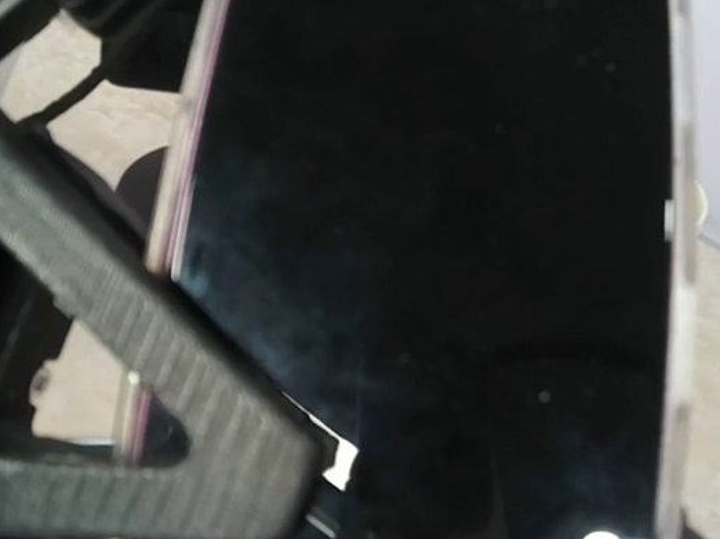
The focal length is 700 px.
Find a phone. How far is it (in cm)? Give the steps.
Position in the image: (424, 174)
Edge pixels: (159, 208), (687, 208)
Span in pixels = 687 - 159 = 528 px
Real span ≈ 7.1 cm
Depth = focal length * real span / span in pixels = 700 * 7.1 / 528 = 9.4 cm
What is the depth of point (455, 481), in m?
0.08
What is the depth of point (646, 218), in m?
0.09
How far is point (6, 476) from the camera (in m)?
0.08
